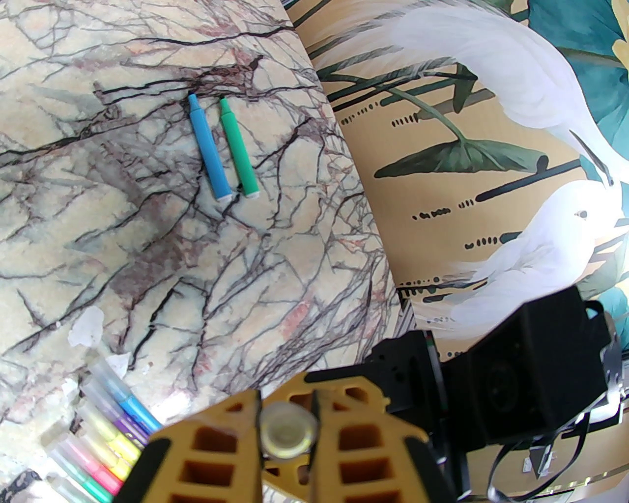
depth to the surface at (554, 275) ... 19 inches
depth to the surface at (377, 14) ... 19 inches
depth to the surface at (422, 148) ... 22 inches
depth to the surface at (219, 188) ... 12 inches
